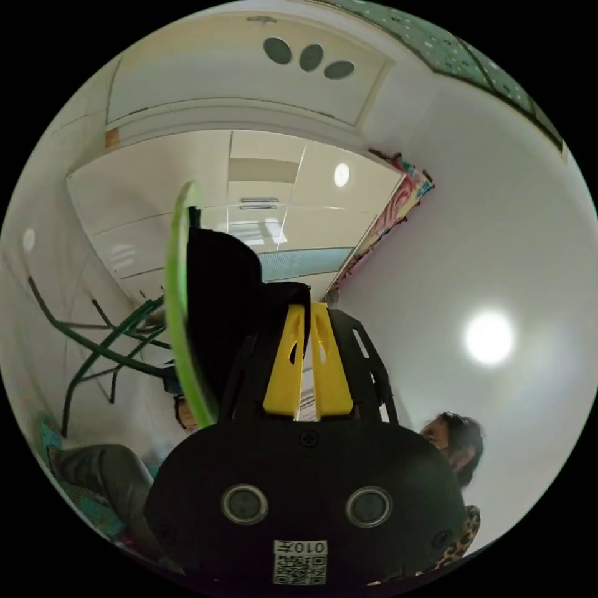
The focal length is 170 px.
How much distance separates the camera from point (309, 253)? Use m.
1.53 meters
How much distance separates the camera from point (364, 220)? Use m.
1.36 meters
How much distance separates the camera from point (330, 286)? Use m.
2.40 meters
How much distance separates the camera from point (371, 258)? Use m.
2.12 meters
How much distance separates the camera from point (405, 175)? Use m.
1.01 meters
How much distance separates the camera from point (412, 192)? Use m.
1.15 meters
What is the distance between the camera and point (302, 161)? Use m.
0.73 meters
Point (412, 192) to point (405, 175), how far? Use m.
0.20 meters
